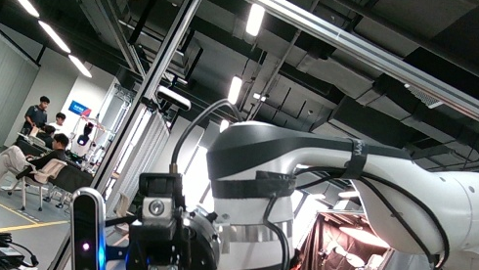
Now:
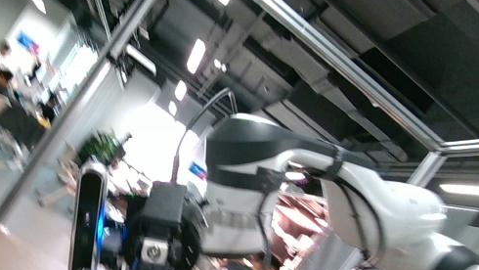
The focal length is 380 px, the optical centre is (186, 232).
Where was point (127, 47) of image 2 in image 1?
[159, 88]
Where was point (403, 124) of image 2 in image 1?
[469, 115]
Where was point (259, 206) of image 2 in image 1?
moved
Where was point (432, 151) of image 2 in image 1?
out of view
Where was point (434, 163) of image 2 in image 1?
out of view
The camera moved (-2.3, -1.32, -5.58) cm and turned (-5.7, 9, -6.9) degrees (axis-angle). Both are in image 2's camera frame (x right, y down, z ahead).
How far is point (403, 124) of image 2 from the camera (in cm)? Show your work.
Match in image 1: (469, 115)
Lens distortion: small
With the camera's turn undone = (469, 115) rotated by (5.7, -9, 6.9) degrees = (405, 116)
Parallax in y = 116 − 124 = -8 px, too small to triangulate
Depth by eye ≈ 131.5 cm
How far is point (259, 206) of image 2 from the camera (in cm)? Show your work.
Match in image 1: it moved, so can't triangulate
Depth by eye ≈ 48.1 cm
